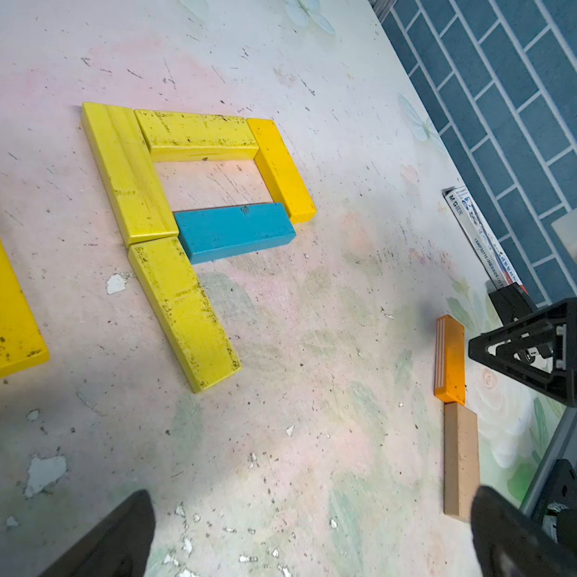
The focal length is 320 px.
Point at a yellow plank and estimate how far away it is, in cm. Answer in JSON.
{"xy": [189, 321], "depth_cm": 19.0}
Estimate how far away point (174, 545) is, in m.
0.16
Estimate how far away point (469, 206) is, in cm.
47.7
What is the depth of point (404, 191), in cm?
41.1
